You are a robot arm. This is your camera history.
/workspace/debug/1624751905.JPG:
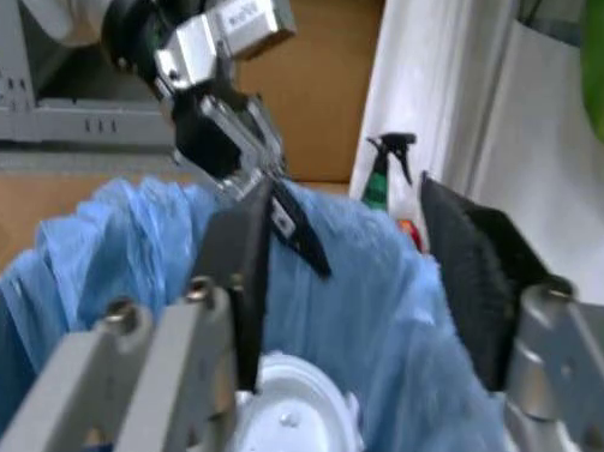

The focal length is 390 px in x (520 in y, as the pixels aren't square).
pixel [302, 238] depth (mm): 272
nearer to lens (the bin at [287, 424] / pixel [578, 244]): bin at [287, 424]
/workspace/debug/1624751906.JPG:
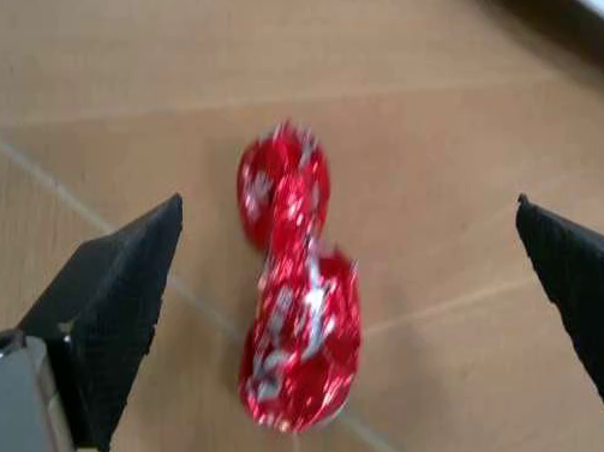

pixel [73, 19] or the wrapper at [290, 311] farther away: pixel [73, 19]
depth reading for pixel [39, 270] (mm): 200
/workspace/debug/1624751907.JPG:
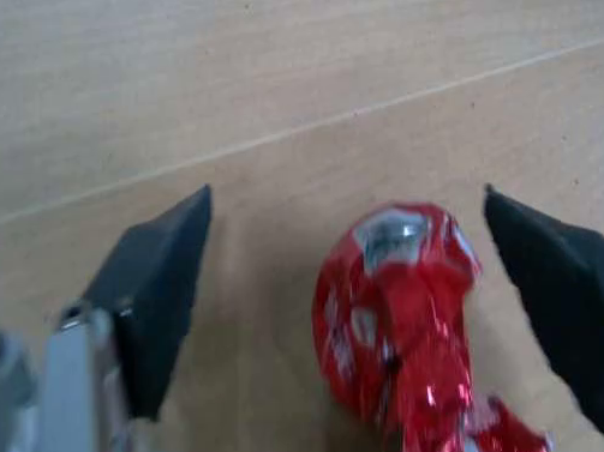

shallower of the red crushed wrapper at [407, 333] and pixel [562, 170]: red crushed wrapper at [407, 333]
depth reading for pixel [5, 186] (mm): 162
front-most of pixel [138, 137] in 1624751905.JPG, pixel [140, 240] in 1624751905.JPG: pixel [140, 240] in 1624751905.JPG
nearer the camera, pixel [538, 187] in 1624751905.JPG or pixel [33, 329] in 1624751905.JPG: pixel [33, 329] in 1624751905.JPG
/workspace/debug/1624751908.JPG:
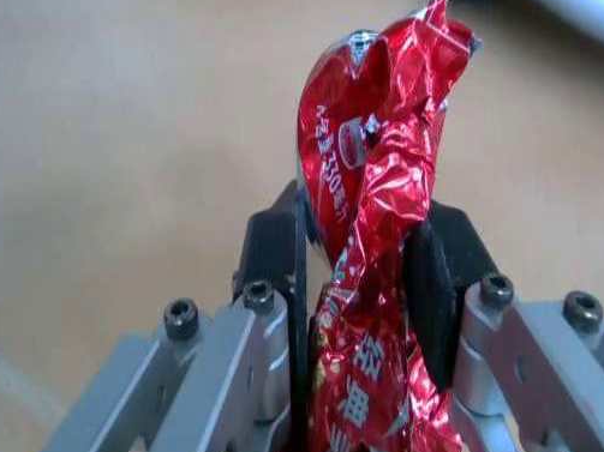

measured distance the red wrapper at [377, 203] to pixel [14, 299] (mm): 181
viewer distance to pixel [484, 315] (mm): 83
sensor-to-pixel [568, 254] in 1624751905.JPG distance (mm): 416
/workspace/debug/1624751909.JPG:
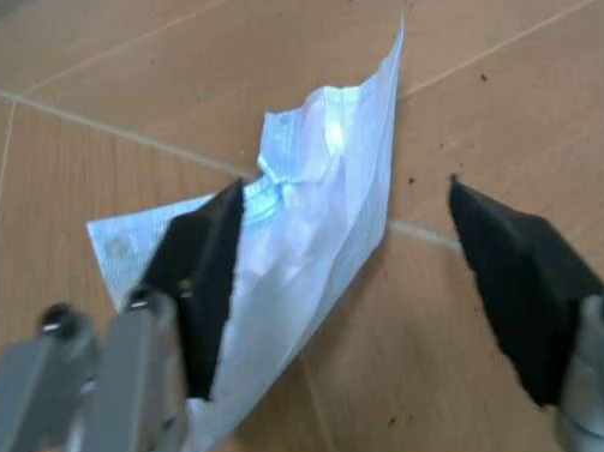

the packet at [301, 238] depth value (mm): 187
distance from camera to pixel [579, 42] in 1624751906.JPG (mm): 394
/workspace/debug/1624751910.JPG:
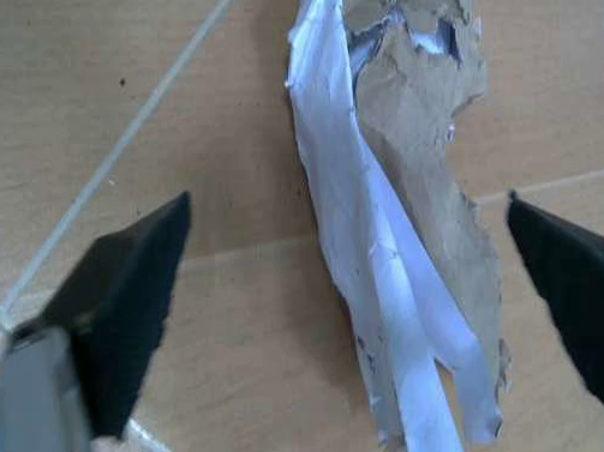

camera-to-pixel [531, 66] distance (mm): 233
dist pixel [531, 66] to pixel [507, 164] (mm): 59
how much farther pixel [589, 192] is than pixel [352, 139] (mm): 95
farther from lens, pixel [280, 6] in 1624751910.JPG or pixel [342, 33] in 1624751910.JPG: pixel [280, 6] in 1624751910.JPG
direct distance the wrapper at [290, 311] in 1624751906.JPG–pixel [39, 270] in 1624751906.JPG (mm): 132
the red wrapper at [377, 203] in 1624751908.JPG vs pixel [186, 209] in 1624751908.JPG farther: pixel [186, 209] in 1624751908.JPG
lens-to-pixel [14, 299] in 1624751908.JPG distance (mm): 187
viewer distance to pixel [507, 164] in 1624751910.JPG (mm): 212
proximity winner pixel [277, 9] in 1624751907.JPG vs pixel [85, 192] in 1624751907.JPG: pixel [85, 192] in 1624751907.JPG
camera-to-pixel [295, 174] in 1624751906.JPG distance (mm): 199
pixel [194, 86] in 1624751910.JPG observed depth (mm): 166
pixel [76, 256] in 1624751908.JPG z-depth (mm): 199
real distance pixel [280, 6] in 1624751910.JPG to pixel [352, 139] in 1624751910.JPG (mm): 84
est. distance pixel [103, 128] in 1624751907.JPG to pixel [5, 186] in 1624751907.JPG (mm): 42
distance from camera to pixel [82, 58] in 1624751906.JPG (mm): 262
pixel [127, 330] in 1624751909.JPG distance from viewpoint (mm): 78
